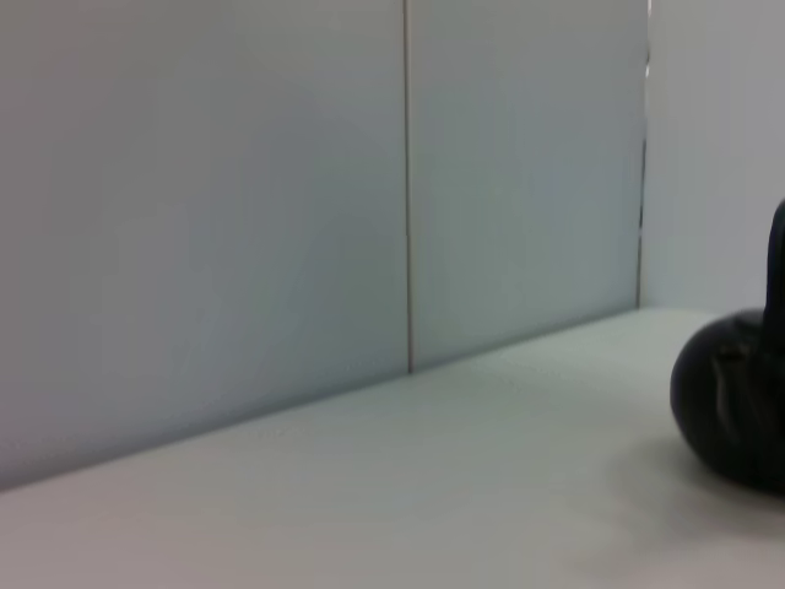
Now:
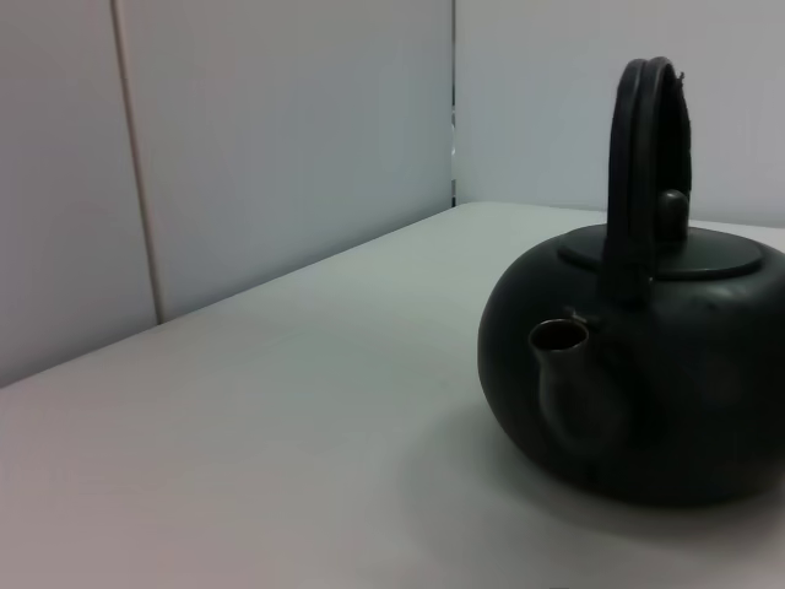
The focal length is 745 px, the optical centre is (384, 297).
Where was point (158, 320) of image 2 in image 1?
[409, 371]
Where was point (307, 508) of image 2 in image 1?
[545, 481]
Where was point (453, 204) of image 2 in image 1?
[637, 306]
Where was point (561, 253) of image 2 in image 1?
[736, 320]
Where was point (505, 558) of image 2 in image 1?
[689, 519]
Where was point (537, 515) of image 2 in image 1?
[713, 501]
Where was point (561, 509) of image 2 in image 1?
[730, 499]
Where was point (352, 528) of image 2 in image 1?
[578, 494]
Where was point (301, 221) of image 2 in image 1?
[513, 307]
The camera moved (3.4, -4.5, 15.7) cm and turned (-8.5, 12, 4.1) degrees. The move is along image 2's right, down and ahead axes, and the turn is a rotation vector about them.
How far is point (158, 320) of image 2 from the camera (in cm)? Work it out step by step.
Same point in image 1: (409, 371)
Lens distortion: small
Corrected for the turn = (409, 371) rotated by (8.5, -12, -4.1) degrees = (253, 264)
Disparity in x = 253 - 158 = 95 px
Pixels from centre = 253 - 384 = -131 px
Depth = (focal length * move right - pixels from centre * move ahead) / disparity = (745 * 3.4 - (-131) * 15.7) / 95 = (2533 - (-2056.7)) / 95 = 4589.7 / 95 = 48.3 cm
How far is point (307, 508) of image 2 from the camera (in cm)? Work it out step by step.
Same point in image 1: (545, 481)
Lens distortion: small
Corrected for the turn = (545, 481) rotated by (8.5, -12, -4.1) degrees = (393, 358)
Disparity in y = 358 - 508 = -150 px
Pixels from centre = 358 - 297 = 61 px
Depth = (focal length * move down - pixels from centre * move ahead) / disparity = (745 * (-4.5) - 61 * 15.7) / (-150) = (-3352.5 - 957.7) / (-150) = -4310.2 / (-150) = 28.7 cm
